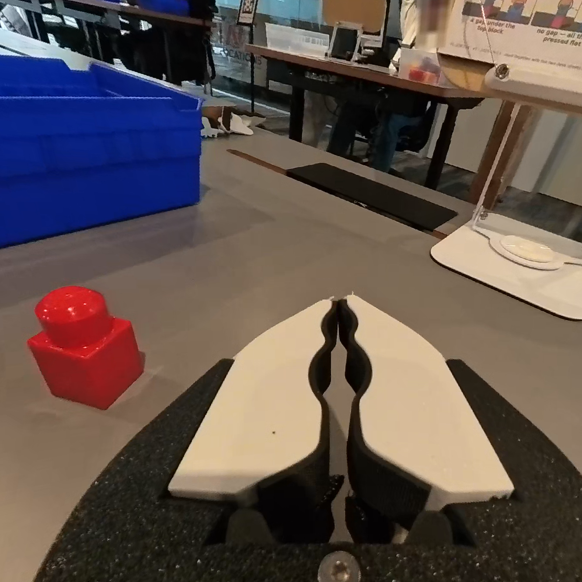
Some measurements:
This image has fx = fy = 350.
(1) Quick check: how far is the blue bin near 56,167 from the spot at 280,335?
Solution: approximately 0.299 m
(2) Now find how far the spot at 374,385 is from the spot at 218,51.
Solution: approximately 6.502 m
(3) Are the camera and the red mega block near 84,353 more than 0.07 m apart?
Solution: yes
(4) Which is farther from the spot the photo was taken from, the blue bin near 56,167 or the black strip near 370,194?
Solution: the black strip
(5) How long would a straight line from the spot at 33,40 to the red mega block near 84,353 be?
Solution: approximately 1.491 m
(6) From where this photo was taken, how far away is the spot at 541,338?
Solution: approximately 0.265 m
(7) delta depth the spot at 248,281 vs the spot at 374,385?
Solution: approximately 0.227 m
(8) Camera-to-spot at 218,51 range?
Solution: approximately 5.599 m
